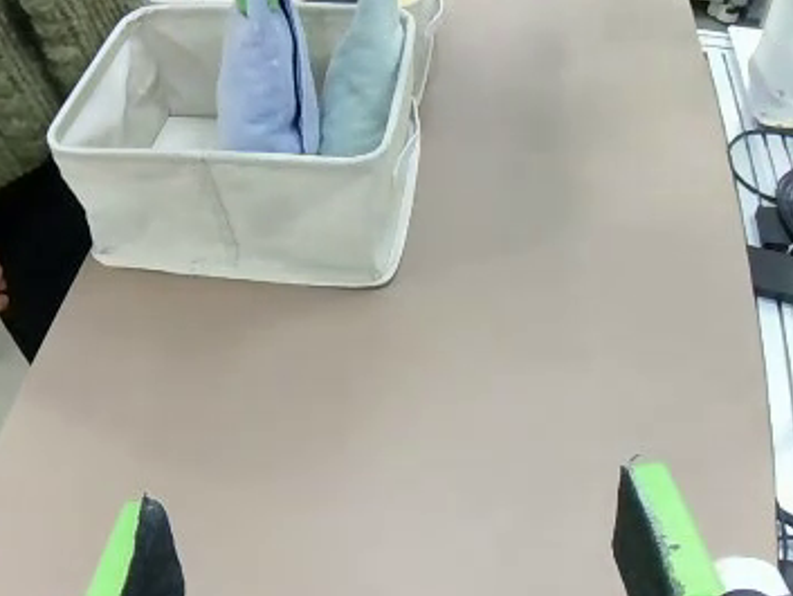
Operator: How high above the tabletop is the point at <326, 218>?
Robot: 0.080 metres.
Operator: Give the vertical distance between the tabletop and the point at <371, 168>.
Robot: 0.132 metres.
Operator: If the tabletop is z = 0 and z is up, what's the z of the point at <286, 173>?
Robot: 0.127 metres.
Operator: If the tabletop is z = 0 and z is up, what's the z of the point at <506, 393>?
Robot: 0.000 metres.
